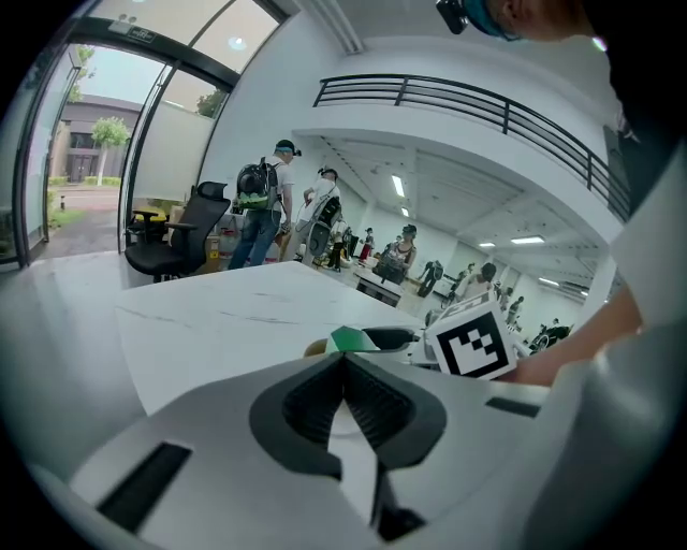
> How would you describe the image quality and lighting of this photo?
The photo is evenly lit by daylight and ceiling lights, with strong fisheye distortion, dark corners and some softness in the details.
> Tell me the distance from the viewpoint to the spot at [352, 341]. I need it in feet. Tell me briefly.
Depth: 0.8 feet.
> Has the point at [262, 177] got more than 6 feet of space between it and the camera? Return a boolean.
False
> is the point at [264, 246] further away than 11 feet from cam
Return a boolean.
False
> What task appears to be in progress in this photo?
A person appears to be using a hand-held gripper to work with objects at a white table.
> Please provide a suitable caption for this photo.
A fisheye view from a gripper shows a white table in a busy indoor hall with people wearing backpacks and an open glass door.
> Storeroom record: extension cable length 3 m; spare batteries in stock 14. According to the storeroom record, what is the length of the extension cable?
The record gives the length of the extension cable as 3 m.
